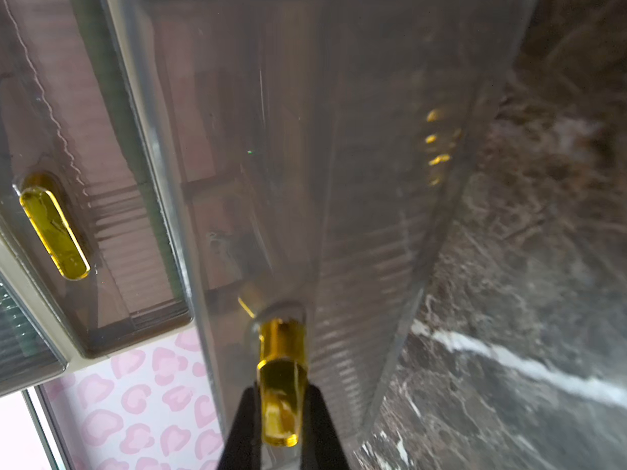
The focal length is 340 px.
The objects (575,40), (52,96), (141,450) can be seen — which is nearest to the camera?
(575,40)

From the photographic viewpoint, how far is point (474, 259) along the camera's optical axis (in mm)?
116

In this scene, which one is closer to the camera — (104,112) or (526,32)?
(526,32)

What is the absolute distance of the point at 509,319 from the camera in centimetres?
11.1

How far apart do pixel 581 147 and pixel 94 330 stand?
22.9 centimetres

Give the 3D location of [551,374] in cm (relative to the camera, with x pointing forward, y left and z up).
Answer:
(10.4, -6.5, -3.6)

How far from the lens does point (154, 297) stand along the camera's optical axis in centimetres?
19.7

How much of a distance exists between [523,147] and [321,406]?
0.260 ft

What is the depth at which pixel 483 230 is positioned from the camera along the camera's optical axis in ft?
0.359

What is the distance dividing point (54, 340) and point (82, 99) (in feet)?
0.429

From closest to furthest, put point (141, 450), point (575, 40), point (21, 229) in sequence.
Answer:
point (575, 40), point (21, 229), point (141, 450)

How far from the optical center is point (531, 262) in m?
0.099

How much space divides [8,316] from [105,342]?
0.185 feet

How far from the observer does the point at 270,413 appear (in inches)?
3.46

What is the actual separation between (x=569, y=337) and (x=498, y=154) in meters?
0.048

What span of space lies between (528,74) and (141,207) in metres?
0.154

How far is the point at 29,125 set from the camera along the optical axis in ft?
0.373

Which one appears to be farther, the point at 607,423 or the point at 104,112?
the point at 104,112

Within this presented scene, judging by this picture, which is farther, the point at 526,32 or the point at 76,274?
the point at 76,274

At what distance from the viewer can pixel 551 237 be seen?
0.302 ft

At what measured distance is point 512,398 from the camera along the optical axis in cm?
11.9

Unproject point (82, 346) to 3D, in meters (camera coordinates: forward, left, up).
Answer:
(0.191, 0.137, -0.061)

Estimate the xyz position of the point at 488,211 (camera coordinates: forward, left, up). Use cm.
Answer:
(10.6, -5.1, 0.7)
